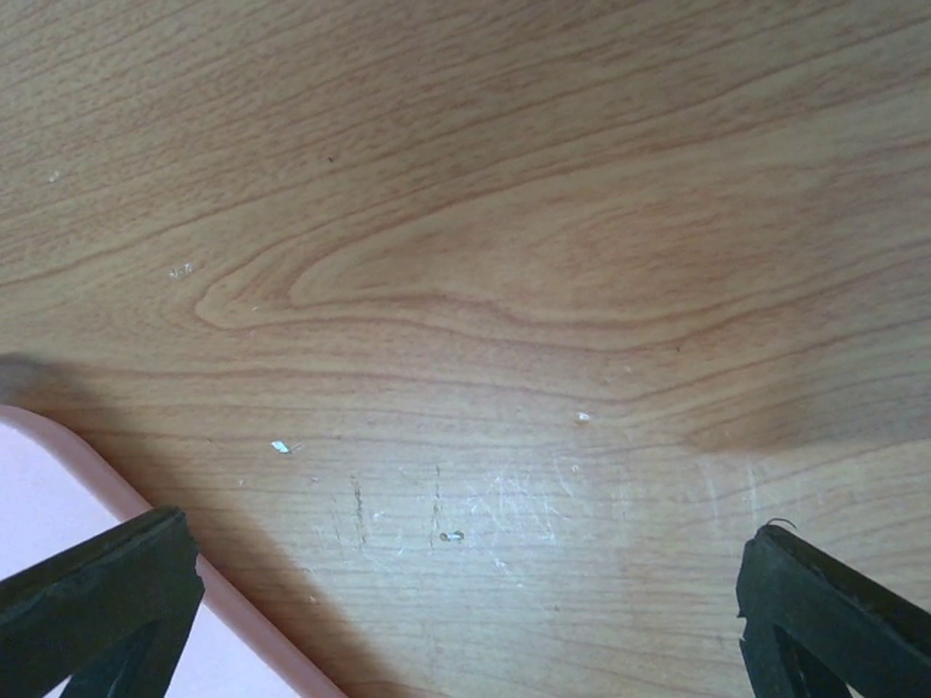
How far must the fingertips go to be at the pink tray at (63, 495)? Answer in mm. A rough figure will do. Say it as you would aloud.
One hundred fifteen millimetres.
